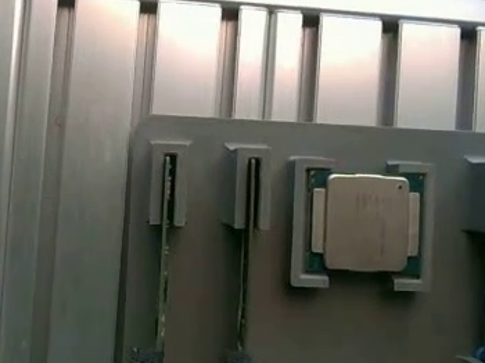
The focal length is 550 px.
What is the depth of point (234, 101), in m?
0.264
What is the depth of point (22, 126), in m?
0.261
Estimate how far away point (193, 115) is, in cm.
26.3
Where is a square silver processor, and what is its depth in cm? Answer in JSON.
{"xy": [369, 205], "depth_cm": 24.3}
